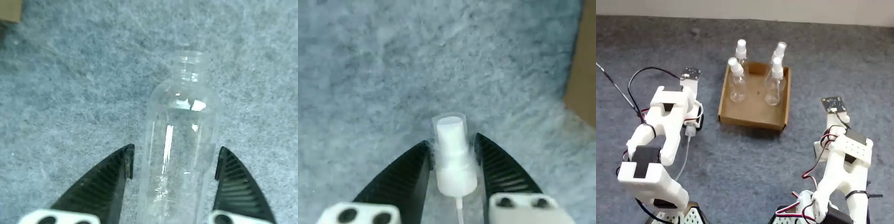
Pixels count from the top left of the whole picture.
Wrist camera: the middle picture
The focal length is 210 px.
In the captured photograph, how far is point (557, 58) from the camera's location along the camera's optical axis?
0.355ft

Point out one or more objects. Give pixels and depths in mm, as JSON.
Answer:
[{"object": "box", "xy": [585, 61], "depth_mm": 91}]

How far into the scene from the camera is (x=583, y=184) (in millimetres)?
139

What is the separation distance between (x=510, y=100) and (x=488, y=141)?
2.6 centimetres

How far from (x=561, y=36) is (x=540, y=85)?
0.025 metres

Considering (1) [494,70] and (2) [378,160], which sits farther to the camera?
(2) [378,160]

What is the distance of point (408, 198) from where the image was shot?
0.278ft

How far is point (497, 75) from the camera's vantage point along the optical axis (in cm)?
11.2

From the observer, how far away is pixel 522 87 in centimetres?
11.4

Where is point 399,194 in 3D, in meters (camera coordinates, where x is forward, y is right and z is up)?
(0.087, -0.019, -0.034)

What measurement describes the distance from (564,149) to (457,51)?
8.8 cm

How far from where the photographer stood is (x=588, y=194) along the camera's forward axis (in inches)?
5.60

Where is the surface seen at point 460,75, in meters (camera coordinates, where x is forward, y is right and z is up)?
(0.112, 0.008, 0.019)

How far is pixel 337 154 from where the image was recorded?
0.134 m

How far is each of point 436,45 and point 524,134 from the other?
7.2 cm

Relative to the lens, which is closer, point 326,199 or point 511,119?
point 511,119

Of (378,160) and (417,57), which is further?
(378,160)

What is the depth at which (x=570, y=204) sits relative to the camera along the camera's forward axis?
0.146 m
